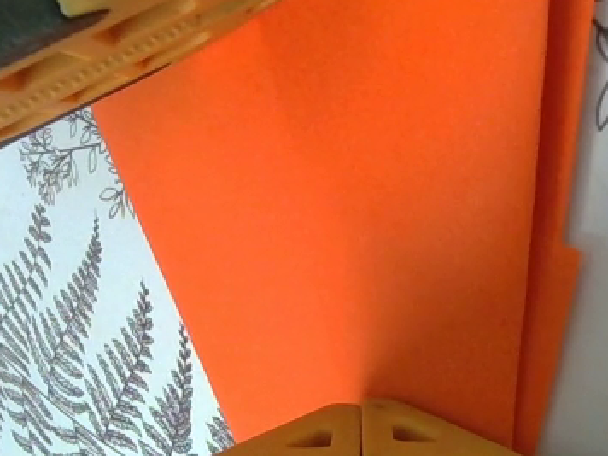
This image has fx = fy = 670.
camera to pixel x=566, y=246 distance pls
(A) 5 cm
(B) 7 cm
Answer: B
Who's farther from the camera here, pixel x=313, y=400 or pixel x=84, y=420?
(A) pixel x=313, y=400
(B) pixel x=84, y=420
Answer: B
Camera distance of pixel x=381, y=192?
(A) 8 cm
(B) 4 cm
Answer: A
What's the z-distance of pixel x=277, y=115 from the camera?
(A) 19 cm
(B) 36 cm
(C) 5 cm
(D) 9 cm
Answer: D
